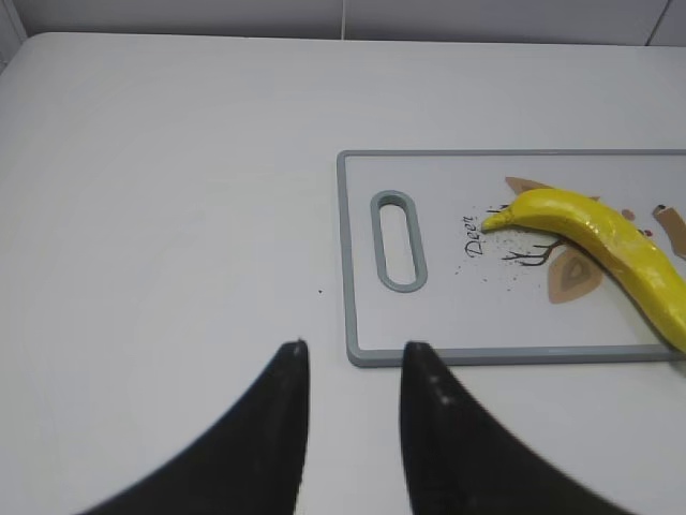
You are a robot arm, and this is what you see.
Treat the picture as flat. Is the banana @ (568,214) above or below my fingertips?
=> above
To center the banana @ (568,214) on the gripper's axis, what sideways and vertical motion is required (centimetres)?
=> 17.7 right, 5.7 down
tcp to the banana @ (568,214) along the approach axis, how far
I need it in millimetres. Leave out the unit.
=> 311
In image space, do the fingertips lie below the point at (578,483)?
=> no
